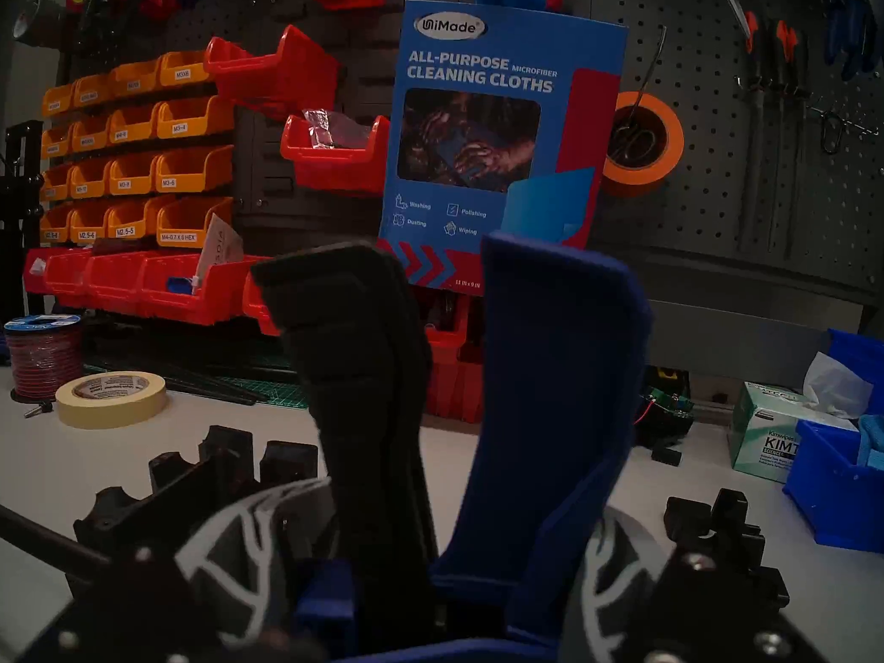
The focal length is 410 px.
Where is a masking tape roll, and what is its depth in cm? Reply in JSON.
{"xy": [88, 410], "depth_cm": 36.9}
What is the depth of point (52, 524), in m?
0.24
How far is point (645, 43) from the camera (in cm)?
43.3
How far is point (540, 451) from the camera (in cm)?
8.6
